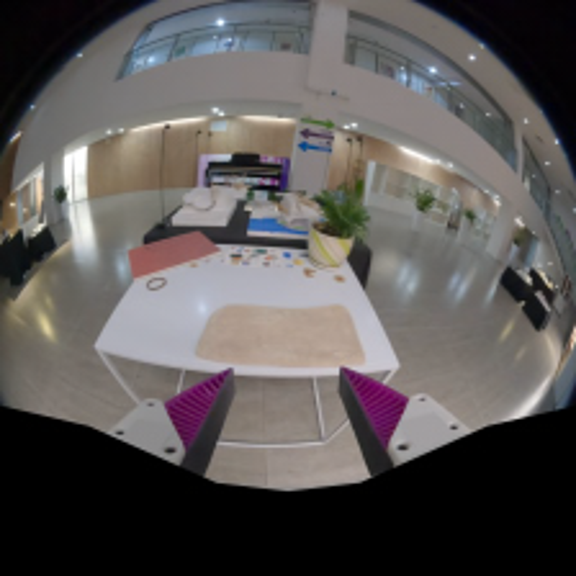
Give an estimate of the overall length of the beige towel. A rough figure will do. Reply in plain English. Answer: It's about 40 centimetres long.
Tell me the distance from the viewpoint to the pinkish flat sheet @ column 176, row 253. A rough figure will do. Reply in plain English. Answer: Maybe 82 centimetres.
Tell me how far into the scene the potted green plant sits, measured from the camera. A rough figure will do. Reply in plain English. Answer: About 77 centimetres from the camera.
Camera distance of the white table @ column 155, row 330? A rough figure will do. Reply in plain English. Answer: Close to 50 centimetres.
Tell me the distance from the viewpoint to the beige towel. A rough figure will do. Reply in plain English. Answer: About 55 centimetres.
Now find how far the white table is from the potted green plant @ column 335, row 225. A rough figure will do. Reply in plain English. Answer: The distance is about 67 centimetres.
